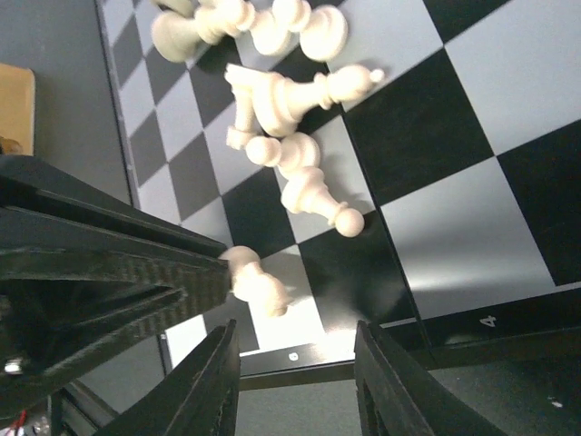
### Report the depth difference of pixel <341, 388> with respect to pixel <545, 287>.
Roughly 2.0 in farther from the camera.

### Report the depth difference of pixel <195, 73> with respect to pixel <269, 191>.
Roughly 1.1 in farther from the camera.

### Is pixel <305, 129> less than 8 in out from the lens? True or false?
True.

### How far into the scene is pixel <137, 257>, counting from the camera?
I'd estimate 4.1 in.

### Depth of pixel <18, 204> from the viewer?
Depth: 4.2 in.

